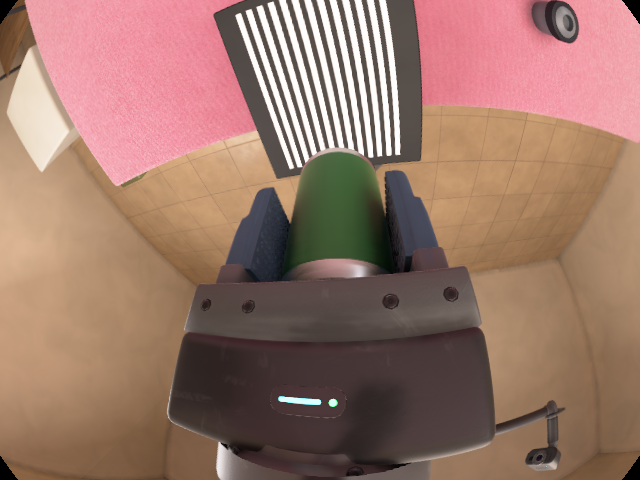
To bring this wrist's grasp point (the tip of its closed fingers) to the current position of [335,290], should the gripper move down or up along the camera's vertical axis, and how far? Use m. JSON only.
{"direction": "down", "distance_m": 0.035}

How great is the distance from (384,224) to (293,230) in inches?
1.88

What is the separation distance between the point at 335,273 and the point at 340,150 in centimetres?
9.3

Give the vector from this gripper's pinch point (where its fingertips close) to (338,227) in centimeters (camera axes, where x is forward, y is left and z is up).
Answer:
(-2.7, 0.0, -1.5)

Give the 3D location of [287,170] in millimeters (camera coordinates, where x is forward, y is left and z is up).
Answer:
(333, 48, 103)

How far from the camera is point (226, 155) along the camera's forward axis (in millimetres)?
1247

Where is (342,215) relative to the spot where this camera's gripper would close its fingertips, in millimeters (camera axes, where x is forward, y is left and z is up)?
(-23, -3, -9)

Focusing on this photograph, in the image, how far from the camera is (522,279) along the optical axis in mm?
1870

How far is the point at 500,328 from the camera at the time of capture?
5.458ft

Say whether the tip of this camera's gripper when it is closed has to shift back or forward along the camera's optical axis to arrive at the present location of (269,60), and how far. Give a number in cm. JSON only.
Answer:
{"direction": "forward", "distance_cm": 7.7}

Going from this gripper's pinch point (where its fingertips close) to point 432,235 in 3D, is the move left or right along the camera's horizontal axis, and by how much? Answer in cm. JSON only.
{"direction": "right", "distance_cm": 3.4}

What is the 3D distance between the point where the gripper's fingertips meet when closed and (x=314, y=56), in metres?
0.200

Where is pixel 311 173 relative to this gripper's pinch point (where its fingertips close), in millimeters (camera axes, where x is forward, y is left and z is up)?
(9, 13, 21)

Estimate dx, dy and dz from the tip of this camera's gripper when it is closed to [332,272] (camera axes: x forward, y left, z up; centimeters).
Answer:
(-3.9, 0.3, -3.3)

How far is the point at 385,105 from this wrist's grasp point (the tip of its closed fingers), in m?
0.200

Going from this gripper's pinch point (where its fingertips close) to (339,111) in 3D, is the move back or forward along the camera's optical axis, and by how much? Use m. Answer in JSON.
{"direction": "forward", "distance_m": 0.128}

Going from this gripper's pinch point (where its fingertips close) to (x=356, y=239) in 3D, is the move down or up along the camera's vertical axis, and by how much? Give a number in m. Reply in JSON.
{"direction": "down", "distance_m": 0.020}

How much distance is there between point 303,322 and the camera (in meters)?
0.062

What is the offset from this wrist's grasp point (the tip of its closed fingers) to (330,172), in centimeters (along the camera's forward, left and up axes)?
(0.1, 0.2, 1.9)

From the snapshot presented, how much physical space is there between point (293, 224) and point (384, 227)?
48 mm
